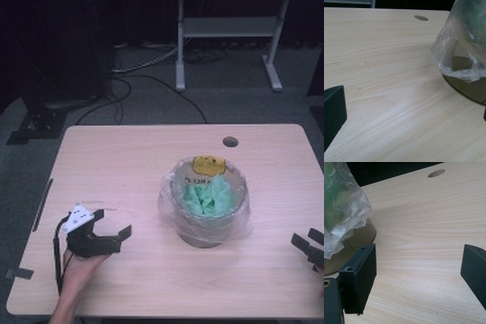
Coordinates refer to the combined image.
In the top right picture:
Q1. Is point x=334, y=69 nearer the camera than the bag at pixel x=475, y=50 is? (Y/N)
A1. N

Q2. What is the Euclidean distance between the bag at pixel x=475, y=50 and point x=397, y=121?
A2. roughly 12.4 centimetres

Q3. What's the depth to point x=355, y=96?
A3. roughly 18.3 centimetres

Q4. What's the z-distance of point x=461, y=119 from the camera?
A4. roughly 19.3 centimetres

